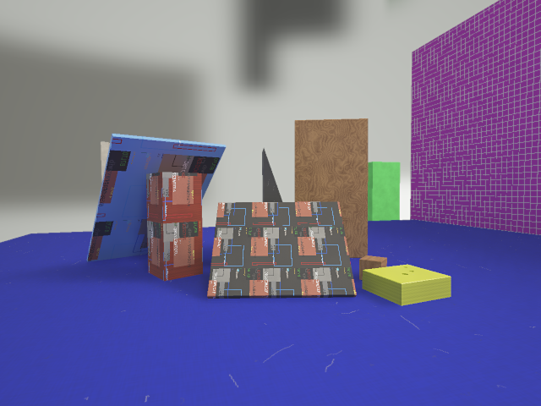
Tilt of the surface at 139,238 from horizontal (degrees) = 46
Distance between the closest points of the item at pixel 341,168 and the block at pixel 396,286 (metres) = 0.128
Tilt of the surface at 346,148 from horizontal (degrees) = 90
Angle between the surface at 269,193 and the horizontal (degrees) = 90
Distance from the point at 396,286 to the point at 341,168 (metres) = 0.233
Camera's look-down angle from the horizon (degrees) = 2
